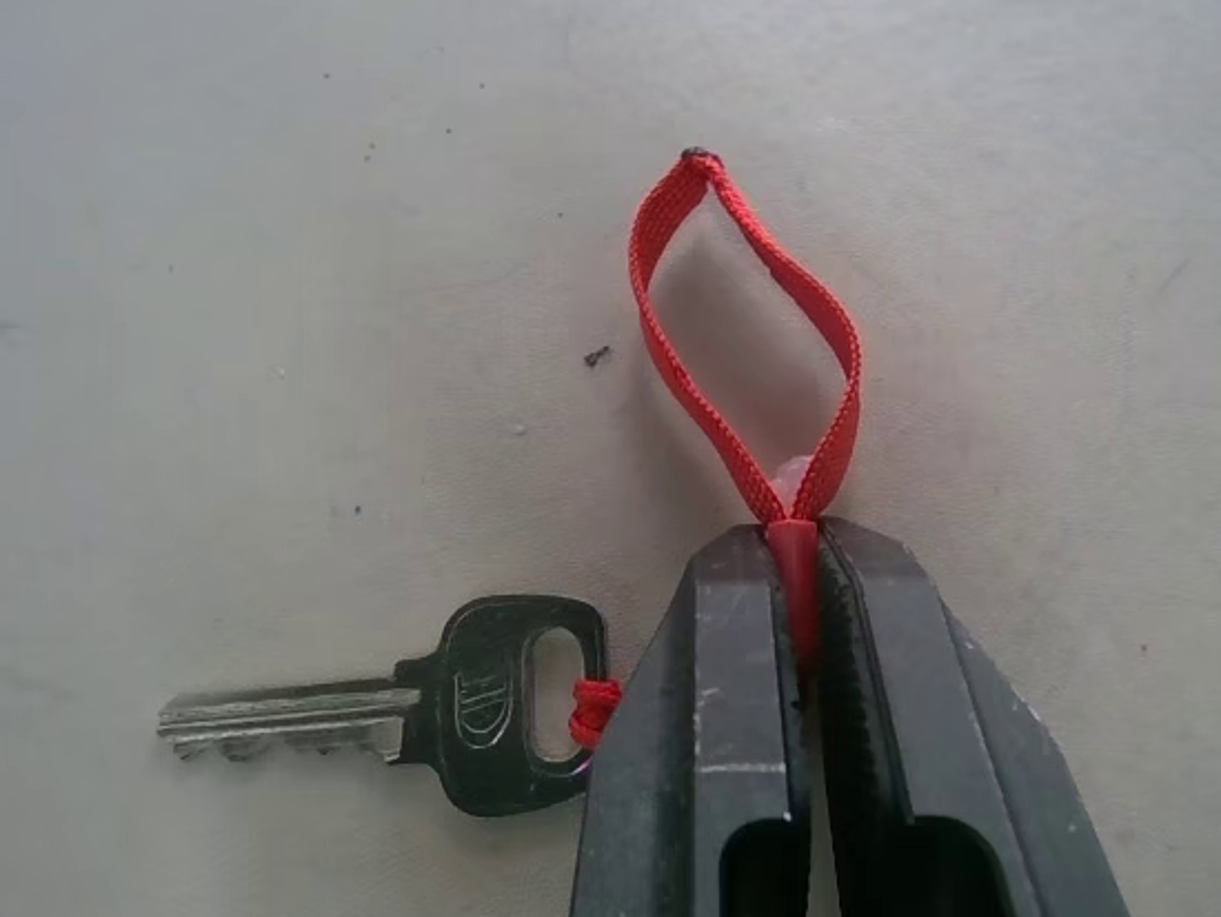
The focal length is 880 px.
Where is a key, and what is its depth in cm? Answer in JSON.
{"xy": [451, 711], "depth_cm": 10.5}
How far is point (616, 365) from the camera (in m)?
0.119
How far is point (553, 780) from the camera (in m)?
0.101
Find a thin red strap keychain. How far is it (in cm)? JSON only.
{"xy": [791, 527], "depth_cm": 9.1}
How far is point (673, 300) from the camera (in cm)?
12.3
